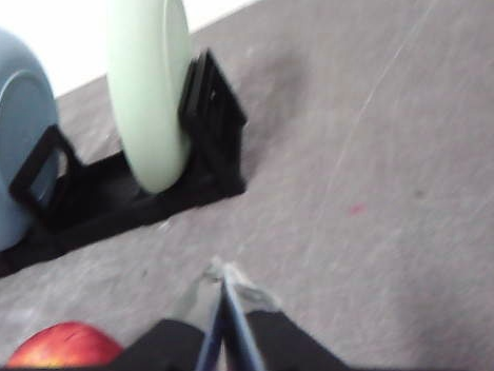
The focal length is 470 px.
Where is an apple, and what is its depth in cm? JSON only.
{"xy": [70, 343], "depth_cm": 23.4}
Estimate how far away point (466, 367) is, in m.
0.202
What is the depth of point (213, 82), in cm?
39.5
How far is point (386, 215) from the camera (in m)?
0.285
